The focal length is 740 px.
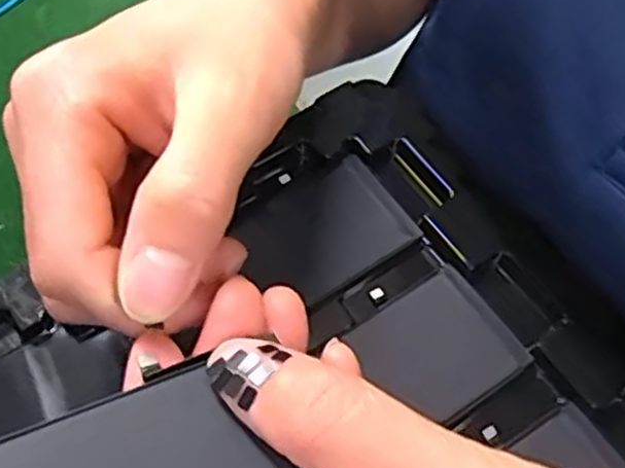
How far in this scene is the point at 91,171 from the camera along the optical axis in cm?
16.3

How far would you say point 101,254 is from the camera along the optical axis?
0.528ft

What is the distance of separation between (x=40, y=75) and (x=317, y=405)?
0.319 feet

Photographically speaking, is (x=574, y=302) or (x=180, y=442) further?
(x=574, y=302)

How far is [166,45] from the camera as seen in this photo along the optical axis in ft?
0.579

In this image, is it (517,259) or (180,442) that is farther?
(517,259)

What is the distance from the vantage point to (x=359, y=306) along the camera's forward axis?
26.9cm

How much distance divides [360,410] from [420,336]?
128 millimetres

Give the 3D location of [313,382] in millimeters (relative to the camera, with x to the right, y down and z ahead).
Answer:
(0, 28, 143)

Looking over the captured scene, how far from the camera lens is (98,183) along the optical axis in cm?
16.4

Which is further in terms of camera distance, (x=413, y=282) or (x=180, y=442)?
(x=413, y=282)

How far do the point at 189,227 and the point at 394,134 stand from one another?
0.150 m

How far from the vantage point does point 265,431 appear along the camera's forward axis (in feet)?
0.473

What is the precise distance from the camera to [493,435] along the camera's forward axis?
0.816 feet

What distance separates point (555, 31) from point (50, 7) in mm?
324

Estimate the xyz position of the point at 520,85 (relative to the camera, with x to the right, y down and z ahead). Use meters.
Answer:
(0.060, -0.044, 0.222)

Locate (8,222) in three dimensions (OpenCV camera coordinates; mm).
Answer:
(-150, -5, 349)

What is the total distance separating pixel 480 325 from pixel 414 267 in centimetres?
3.0

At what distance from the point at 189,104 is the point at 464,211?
0.140 metres

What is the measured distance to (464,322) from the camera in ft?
0.873

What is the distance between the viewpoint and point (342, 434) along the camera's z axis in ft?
0.448
